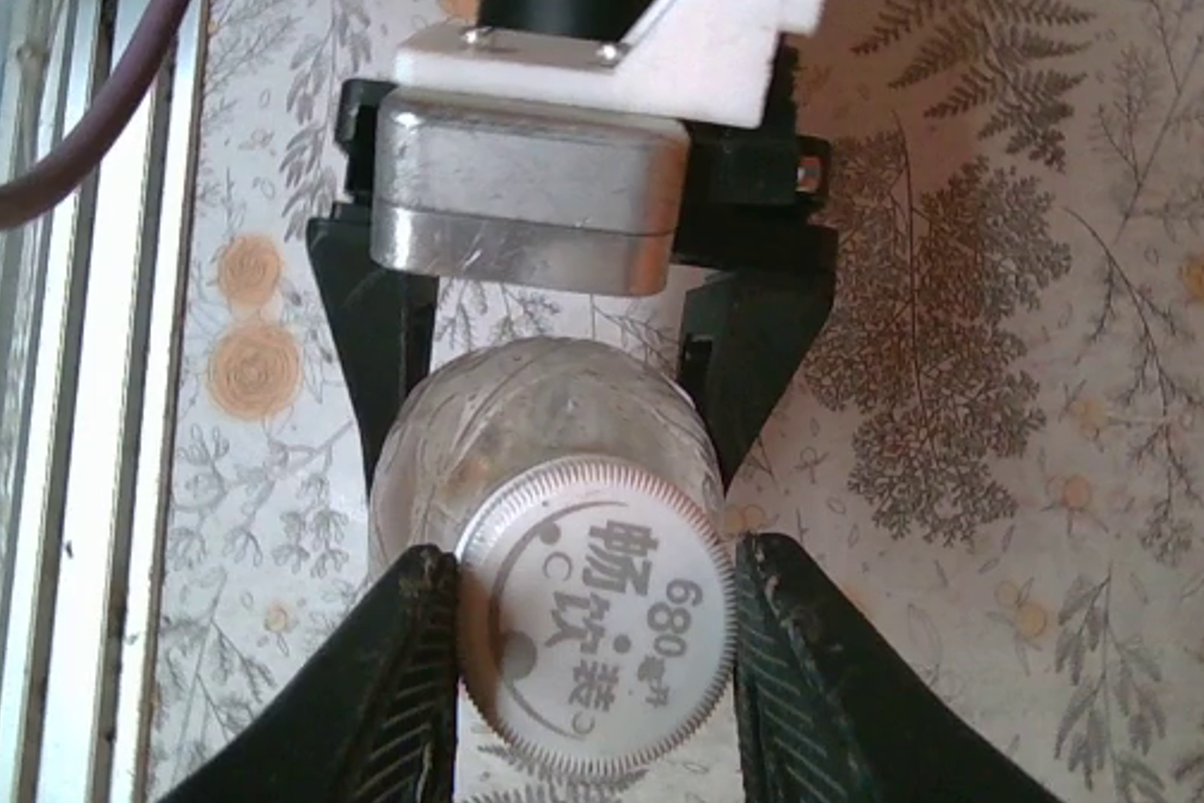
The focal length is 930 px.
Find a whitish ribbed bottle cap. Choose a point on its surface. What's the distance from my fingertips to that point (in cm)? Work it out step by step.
Where the fingertips would meet: at (594, 585), depth: about 9.6 cm
Whitish ribbed bottle cap: at (596, 620), depth: about 9.2 cm
Forward = object depth - fingertip depth = 9.2 - 9.6 = -0.4 cm
Right of the fingertips: about 0.0 cm
Down from the fingertips: about 0.2 cm
Distance = sqrt(forward^2 + right^2 + down^2) = sqrt((-0.4)^2 + 0.0^2 + 0.2^2) = 0.4 cm
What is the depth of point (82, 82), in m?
0.398
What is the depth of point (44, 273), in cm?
38.5
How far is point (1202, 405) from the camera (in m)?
0.329
